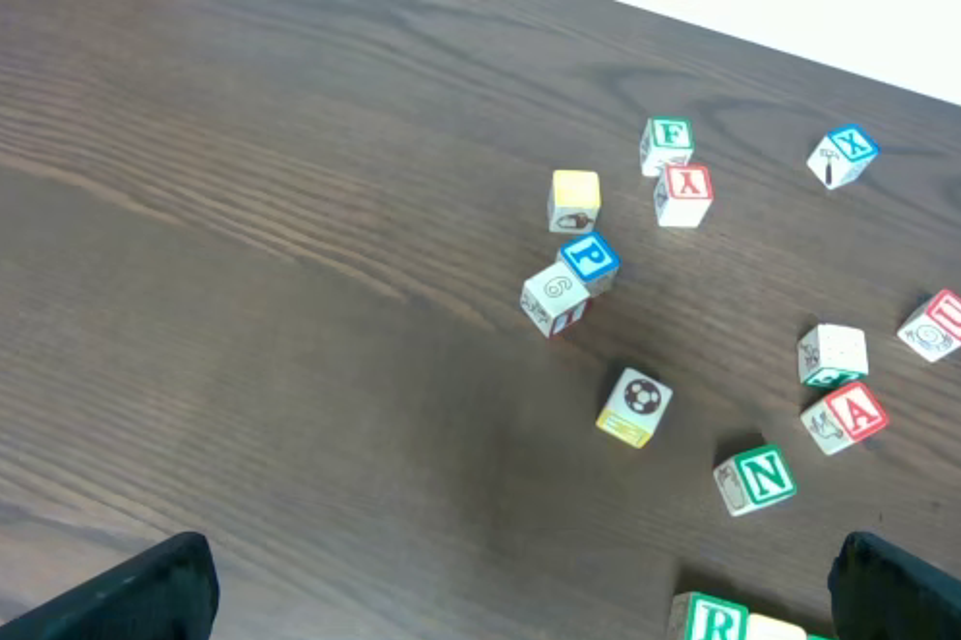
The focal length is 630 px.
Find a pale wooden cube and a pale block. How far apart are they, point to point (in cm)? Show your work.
Pale wooden cube: at (640, 397), depth ≈ 35.6 cm
Pale block: at (555, 296), depth ≈ 38.0 cm
Difference across the image ≈ 7.5 cm
Depth difference = 38.0 - 35.6 = 2.4 cm
Straight-line distance = sqrt(difference across the image^2 + depth difference^2) = sqrt(7.5^2 + 2.4^2) = 7.9 cm
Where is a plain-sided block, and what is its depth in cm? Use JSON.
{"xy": [830, 347], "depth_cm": 38.3}
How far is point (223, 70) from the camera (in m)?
0.477
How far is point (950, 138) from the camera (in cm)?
51.6
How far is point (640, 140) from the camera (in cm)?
48.3
